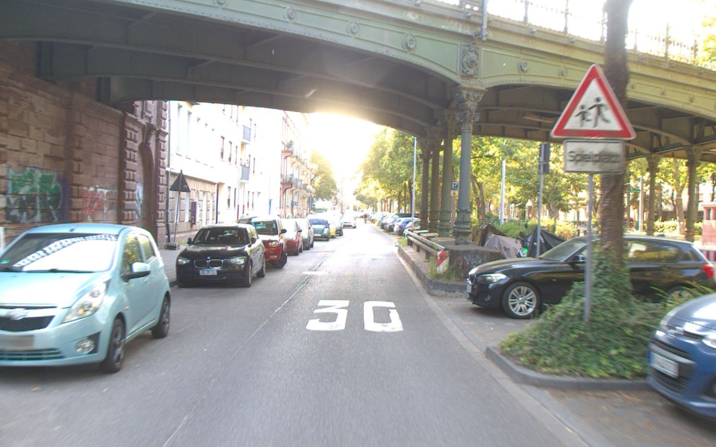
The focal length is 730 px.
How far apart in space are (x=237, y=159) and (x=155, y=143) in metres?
23.2

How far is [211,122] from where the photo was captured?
128ft

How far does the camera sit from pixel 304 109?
2727cm

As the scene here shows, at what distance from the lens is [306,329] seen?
35.7 feet

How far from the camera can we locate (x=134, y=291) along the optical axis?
27.4 ft

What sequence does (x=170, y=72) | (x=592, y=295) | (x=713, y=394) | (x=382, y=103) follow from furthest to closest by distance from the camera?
(x=382, y=103) → (x=170, y=72) → (x=592, y=295) → (x=713, y=394)

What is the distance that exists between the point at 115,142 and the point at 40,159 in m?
5.26

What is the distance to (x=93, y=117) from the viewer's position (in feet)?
66.9

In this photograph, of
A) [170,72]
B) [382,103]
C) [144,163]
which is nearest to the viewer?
[170,72]

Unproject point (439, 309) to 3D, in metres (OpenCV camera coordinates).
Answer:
(1.50, 1.53, 13.58)

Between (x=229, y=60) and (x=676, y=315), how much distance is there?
13.8 m

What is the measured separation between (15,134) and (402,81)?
1057 centimetres

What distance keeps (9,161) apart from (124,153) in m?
7.26

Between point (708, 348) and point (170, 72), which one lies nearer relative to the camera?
point (708, 348)

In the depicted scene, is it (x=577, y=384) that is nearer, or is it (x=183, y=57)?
(x=577, y=384)

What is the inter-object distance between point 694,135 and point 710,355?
27.4m

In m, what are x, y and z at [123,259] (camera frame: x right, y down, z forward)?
(-2.66, 0.39, 8.19)

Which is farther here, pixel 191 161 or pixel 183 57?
pixel 191 161

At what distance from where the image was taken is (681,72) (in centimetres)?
2331

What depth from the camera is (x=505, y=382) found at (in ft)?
24.3

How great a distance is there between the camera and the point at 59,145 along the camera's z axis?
18347 mm

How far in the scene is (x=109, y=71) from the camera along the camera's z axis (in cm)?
1968

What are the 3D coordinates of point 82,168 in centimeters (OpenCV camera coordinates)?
(-742, -140, 1944)
